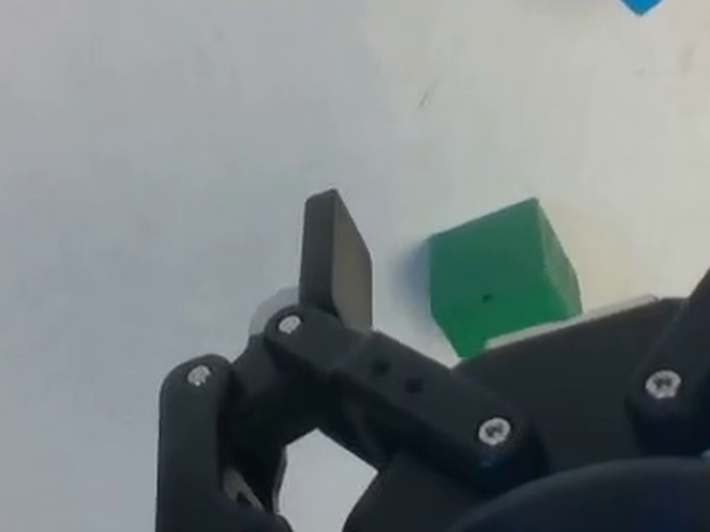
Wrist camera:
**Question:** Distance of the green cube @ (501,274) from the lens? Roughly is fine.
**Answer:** Estimated at 47 cm.

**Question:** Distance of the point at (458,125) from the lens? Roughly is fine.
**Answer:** Estimated at 47 cm.

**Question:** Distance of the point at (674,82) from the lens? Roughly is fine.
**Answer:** Estimated at 45 cm.

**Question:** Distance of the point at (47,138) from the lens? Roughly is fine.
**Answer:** Estimated at 49 cm.

